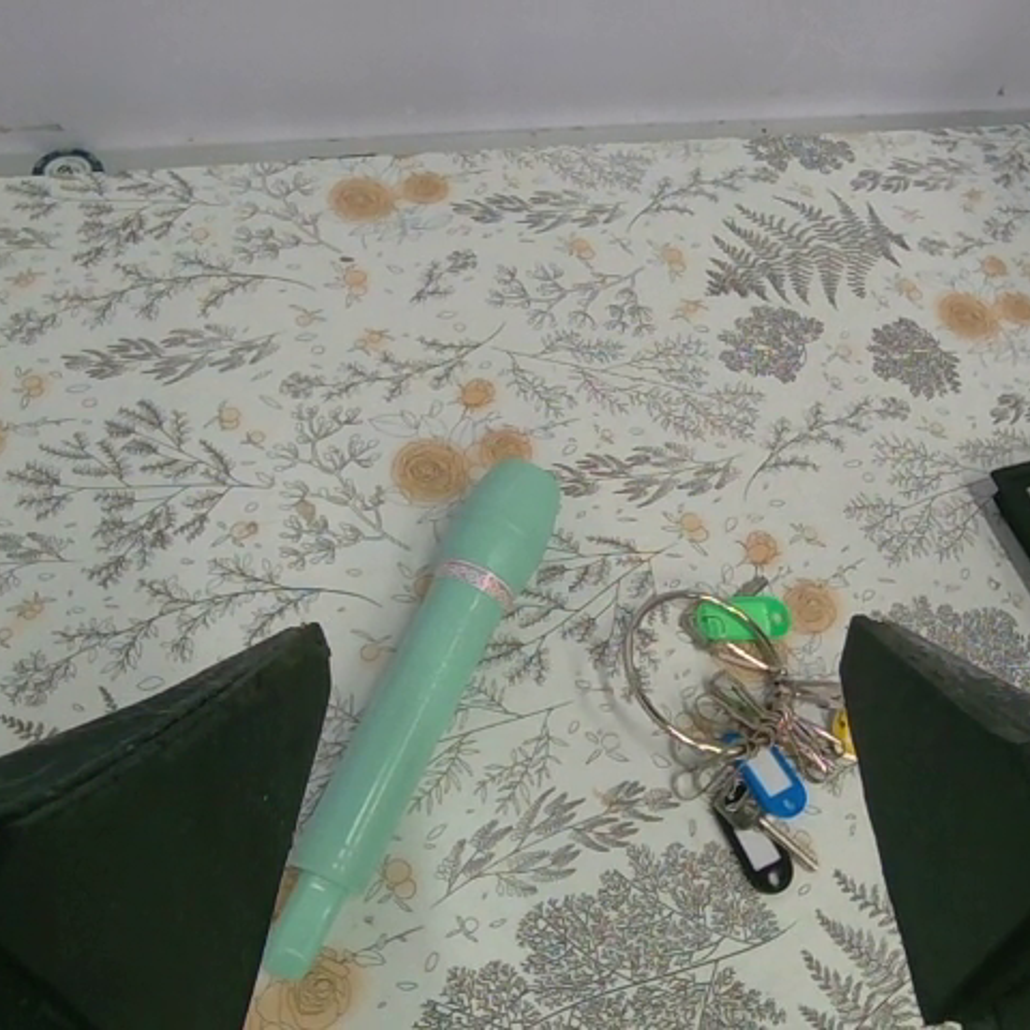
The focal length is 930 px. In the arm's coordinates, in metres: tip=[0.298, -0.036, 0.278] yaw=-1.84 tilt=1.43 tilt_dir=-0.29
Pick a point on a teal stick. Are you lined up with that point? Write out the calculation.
Teal stick: at (498, 537)
Where the gripper would land if it went straight down: (499, 917)
Error right in the image: about -0.011 m
Error up in the image: about 0.153 m
Image right, in the arm's axes = (cos(yaw), sin(yaw)) = (cos(-1.84), sin(-1.84)) = (-0.266, -0.964)
Image up, in the arm's axes = (-sin(yaw), cos(yaw)) = (0.964, -0.266)
Move = error right * image right + error up * image up = -0.011 * (-0.266, -0.964) + 0.153 * (0.964, -0.266) = (0.150, -0.030) m
New position = tip + move = (0.298, -0.036) + (0.150, -0.030) = (0.448, -0.066) m
Length of the move = sqrt(0.150^2 + (-0.030)^2) = 0.153 m
Lined up (within 0.02 m)? 0.153 >= 0.02, so no
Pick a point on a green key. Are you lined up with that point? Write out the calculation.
Green key: at (719, 627)
Where the gripper would land if it went straight down: (499, 917)
Error right in the image: about 0.097 m
Error up in the image: about 0.132 m
Image right, in the arm's axes = (cos(yaw), sin(yaw)) = (cos(-1.84), sin(-1.84)) = (-0.266, -0.964)
Image up, in the arm's axes = (-sin(yaw), cos(yaw)) = (0.964, -0.266)
Move = error right * image right + error up * image up = 0.097 * (-0.266, -0.964) + 0.132 * (0.964, -0.266) = (0.101, -0.129) m
New position = tip + move = (0.298, -0.036) + (0.101, -0.129) = (0.399, -0.165) m
Length of the move = sqrt(0.101^2 + (-0.129)^2) = 0.164 m
Lined up (within 0.02 m)? 0.164 >= 0.02, so no
